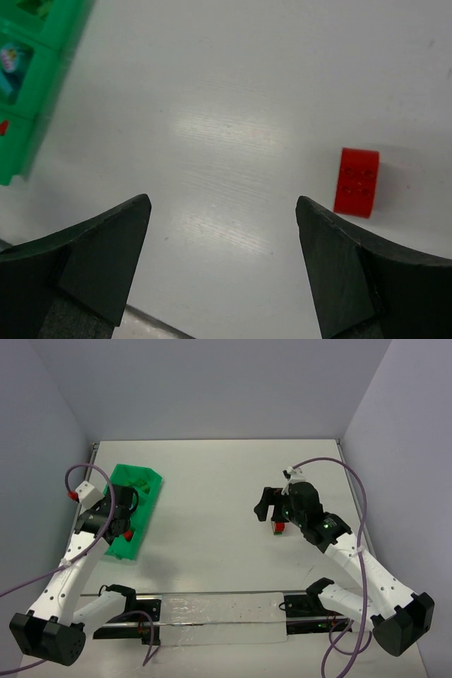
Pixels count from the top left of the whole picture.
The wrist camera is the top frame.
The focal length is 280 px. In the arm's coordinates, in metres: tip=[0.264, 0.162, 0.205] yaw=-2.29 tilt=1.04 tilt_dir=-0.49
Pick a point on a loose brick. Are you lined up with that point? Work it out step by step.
Loose brick: at (357, 182)
Spot straight below the gripper: (288, 201)
Offset right in the image ≈ 0.072 m
Offset up in the image ≈ 0.016 m
Image right, in the arm's axes = (cos(yaw), sin(yaw)) = (cos(-2.29), sin(-2.29)) = (-0.659, -0.752)
Image up, in the arm's axes = (-sin(yaw), cos(yaw)) = (0.752, -0.659)
Move = offset right · image right + offset up · image up = 0.072 · (-0.659, -0.752) + 0.016 · (0.752, -0.659) = (-0.035, -0.065) m
Target = tip + move = (0.264, 0.162) + (-0.035, -0.065) = (0.229, 0.097) m
Distance to move = √((-0.035)² + (-0.065)²) = 0.074 m
Lined up (within 0.02 m)? 0.074 ≥ 0.02, so no
